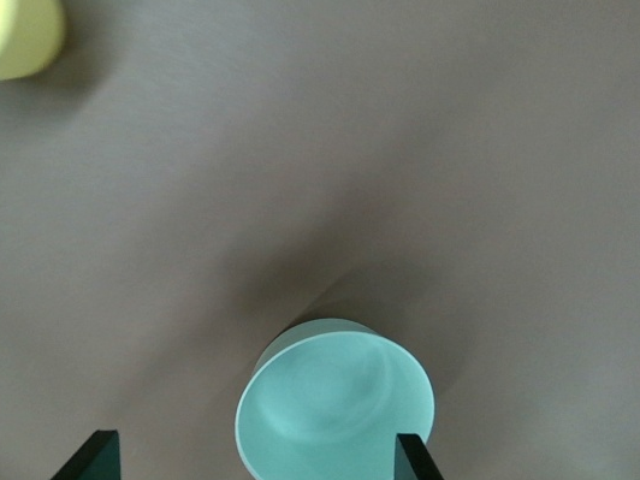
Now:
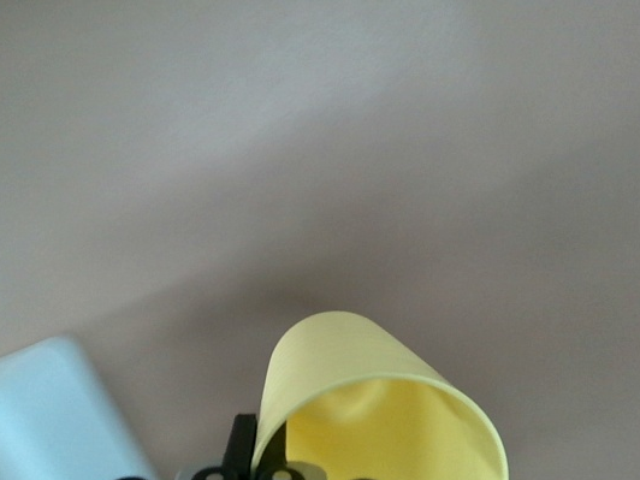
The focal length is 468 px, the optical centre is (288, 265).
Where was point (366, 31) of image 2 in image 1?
out of view
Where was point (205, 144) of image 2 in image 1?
out of view
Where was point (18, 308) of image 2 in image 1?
out of view
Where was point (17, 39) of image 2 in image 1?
out of view
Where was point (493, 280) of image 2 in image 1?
[142, 8]
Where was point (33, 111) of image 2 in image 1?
out of view
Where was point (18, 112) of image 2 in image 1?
out of view
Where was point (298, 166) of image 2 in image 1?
out of view
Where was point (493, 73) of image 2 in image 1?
out of view
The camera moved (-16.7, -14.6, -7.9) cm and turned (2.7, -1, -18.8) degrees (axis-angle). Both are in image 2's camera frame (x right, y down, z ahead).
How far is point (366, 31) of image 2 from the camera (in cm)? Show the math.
Match in image 1: out of view, so can't triangulate
Depth ≈ 27.6 cm
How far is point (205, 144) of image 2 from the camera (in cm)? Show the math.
Match in image 1: out of view, so can't triangulate
Depth ≈ 29.4 cm
